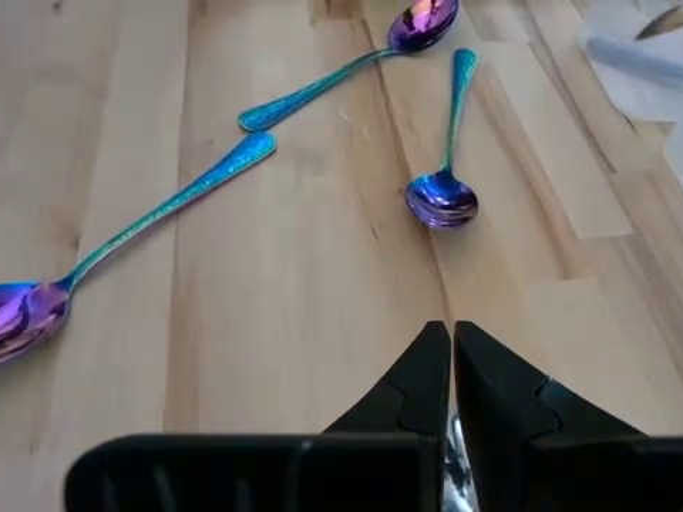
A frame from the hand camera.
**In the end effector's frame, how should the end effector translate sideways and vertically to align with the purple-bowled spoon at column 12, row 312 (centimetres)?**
18.1 centimetres left and 3.4 centimetres down

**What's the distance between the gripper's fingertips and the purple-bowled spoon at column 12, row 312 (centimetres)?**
20.0 centimetres

